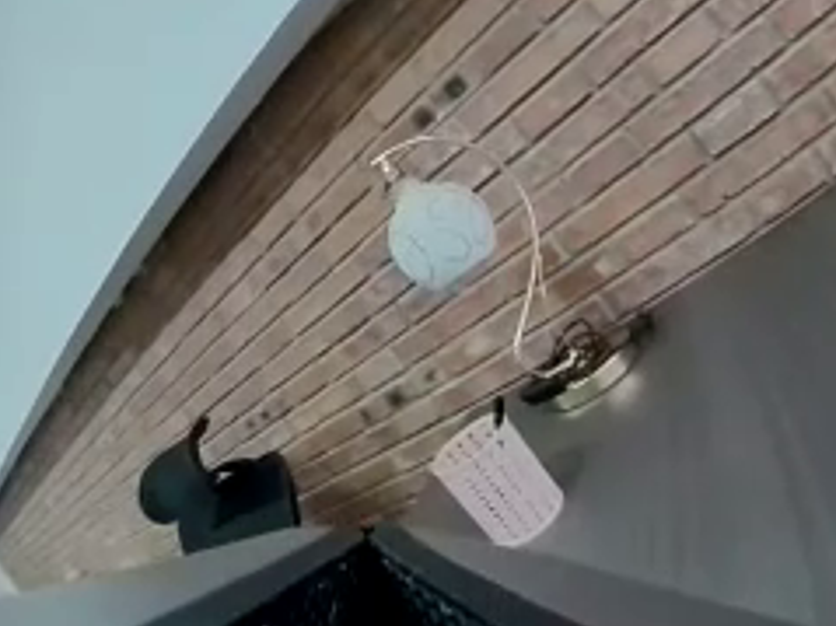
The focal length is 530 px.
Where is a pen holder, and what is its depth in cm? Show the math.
Position in the image: (498, 484)
Edge pixels: (465, 513), (534, 453)
Apparent span = √((534 − 465)² + (513 − 453)²) = 91 px
Real span ≈ 8.5 cm
Distance from the camera = focal length × real span / apparent span = 530 × 8.5 / 91 = 49.5 cm
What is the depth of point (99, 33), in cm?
89.8
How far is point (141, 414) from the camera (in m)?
1.425
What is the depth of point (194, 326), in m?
1.202
